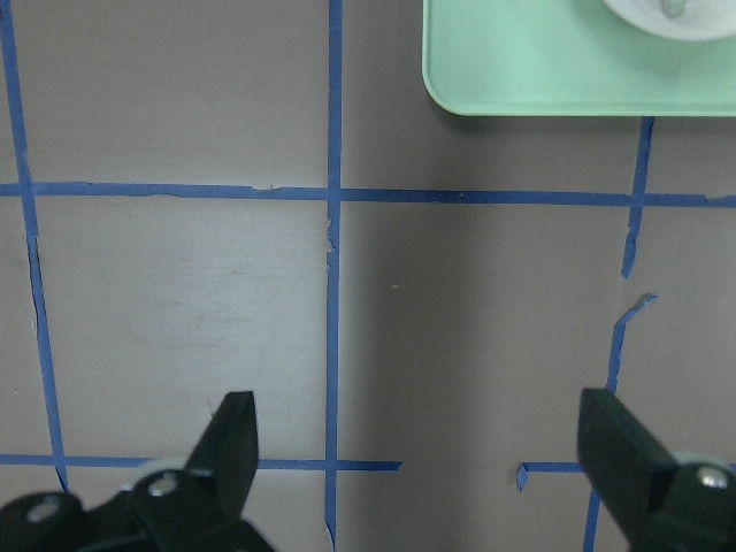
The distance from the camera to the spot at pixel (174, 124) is 15.9 in.
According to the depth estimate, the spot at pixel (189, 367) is 17.7 in from the camera.
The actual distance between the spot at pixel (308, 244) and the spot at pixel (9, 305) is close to 9.8 in.
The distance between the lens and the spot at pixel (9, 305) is 17.1 in.
